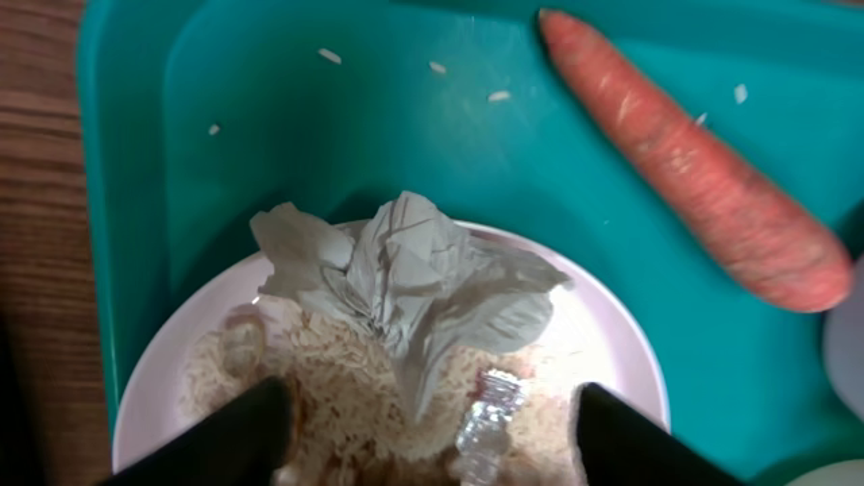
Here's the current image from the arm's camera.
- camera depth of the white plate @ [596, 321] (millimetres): 149
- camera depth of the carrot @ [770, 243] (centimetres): 13.2
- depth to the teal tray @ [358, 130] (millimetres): 134
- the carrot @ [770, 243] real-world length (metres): 0.118
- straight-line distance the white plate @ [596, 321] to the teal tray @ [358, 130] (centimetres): 10.0
